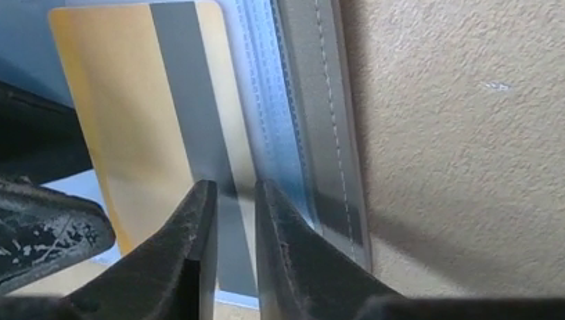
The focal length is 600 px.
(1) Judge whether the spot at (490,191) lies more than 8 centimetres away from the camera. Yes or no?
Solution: Yes.
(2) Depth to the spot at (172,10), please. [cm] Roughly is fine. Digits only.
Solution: 14
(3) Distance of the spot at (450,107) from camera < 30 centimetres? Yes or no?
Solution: Yes.
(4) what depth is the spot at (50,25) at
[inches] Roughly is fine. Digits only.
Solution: 7
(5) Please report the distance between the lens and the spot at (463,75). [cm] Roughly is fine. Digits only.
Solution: 12
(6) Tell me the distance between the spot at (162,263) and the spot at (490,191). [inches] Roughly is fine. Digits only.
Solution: 3
